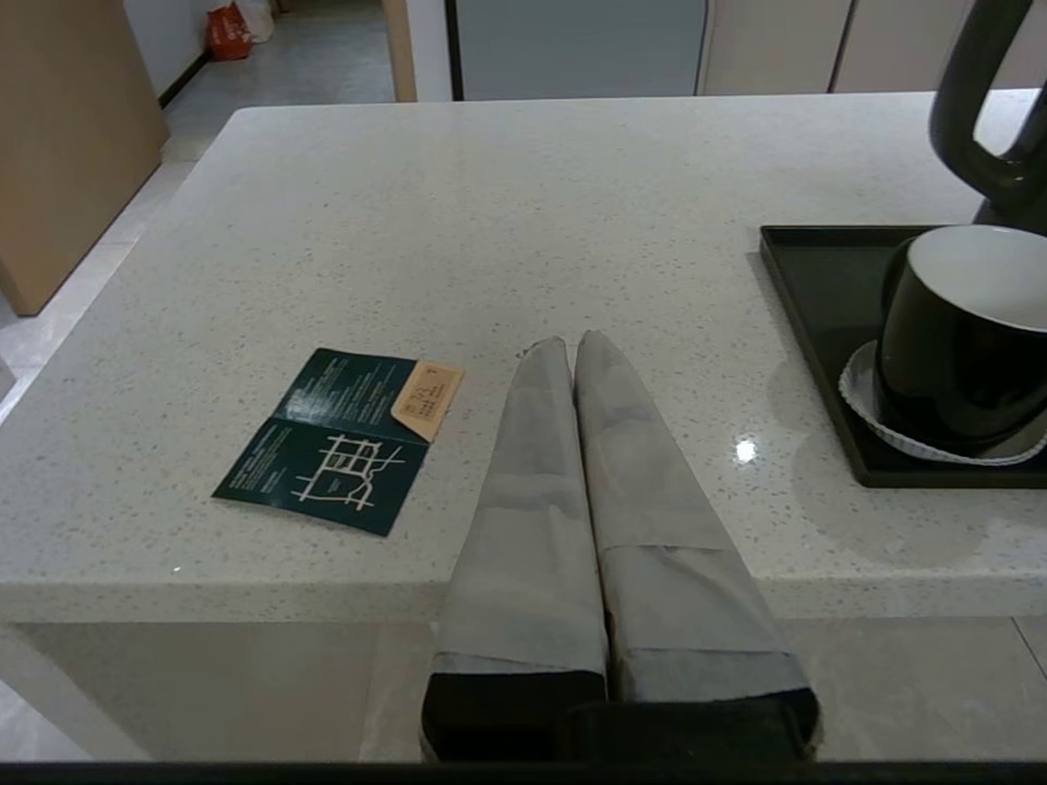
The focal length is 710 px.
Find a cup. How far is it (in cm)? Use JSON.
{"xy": [967, 325], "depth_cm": 30.8}
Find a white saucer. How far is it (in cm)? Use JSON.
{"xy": [1025, 443], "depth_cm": 35.8}
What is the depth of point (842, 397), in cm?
39.8
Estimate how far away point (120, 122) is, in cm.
209.3
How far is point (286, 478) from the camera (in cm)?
37.0
